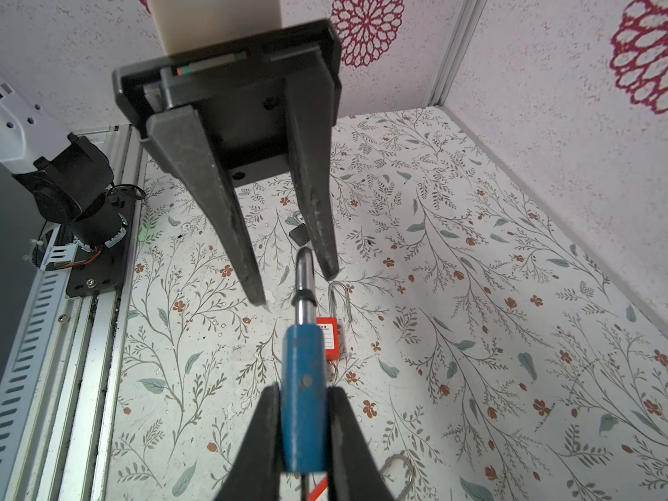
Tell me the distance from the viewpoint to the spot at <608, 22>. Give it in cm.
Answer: 45.9 cm.
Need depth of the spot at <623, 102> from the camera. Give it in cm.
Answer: Roughly 46.6 cm.
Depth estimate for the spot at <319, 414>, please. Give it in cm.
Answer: Roughly 7.8 cm from the viewpoint.
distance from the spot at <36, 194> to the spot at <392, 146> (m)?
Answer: About 0.602 m apart.
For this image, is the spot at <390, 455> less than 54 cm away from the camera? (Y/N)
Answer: Y
